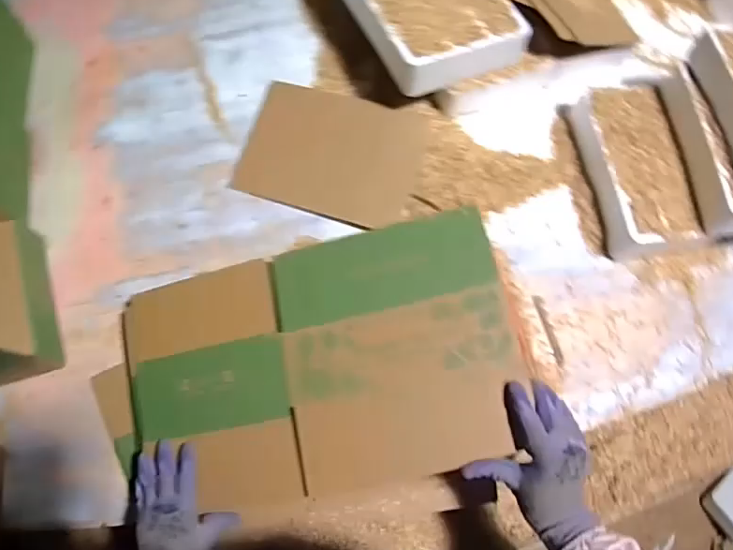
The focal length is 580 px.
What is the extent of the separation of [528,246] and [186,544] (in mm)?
550

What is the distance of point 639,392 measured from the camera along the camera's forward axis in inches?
27.15

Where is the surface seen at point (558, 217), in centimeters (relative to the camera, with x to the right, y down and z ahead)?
(26.5, -7.7, 75.9)

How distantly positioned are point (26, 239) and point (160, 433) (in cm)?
30.6

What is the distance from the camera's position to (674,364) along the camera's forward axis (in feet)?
2.30

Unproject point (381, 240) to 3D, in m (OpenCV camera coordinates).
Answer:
(0.016, -0.037, 0.618)

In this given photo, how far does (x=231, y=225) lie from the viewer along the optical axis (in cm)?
73.5

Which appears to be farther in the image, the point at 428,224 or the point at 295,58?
the point at 295,58

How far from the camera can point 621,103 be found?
29.00 inches

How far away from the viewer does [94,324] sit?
69.8 cm

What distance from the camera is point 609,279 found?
74.3cm

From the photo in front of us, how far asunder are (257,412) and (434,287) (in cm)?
22.9

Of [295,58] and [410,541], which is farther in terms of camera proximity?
[295,58]

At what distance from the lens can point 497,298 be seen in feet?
1.95

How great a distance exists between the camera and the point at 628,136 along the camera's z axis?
722 mm

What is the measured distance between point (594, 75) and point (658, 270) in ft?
1.02

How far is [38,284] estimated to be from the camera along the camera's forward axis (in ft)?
2.09

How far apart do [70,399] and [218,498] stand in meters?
0.24

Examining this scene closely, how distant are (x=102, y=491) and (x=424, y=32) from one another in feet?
2.29

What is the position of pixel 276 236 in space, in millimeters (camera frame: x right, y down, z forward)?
(-115, -50, 731)
